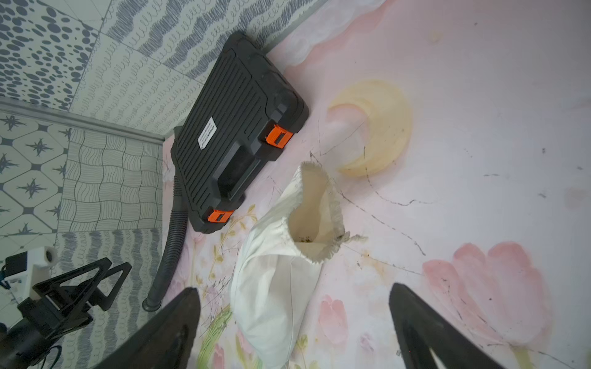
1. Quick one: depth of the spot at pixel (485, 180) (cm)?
Approx. 24.4 centimetres.
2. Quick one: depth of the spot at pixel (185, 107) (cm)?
Approx. 71.1 centimetres.
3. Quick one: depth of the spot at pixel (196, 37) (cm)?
Approx. 47.9 centimetres.
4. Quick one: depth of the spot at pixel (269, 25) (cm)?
Approx. 47.5 centimetres.
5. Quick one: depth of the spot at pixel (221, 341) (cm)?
Approx. 49.7 centimetres.
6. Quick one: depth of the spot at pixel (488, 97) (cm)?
Approx. 25.0 centimetres.
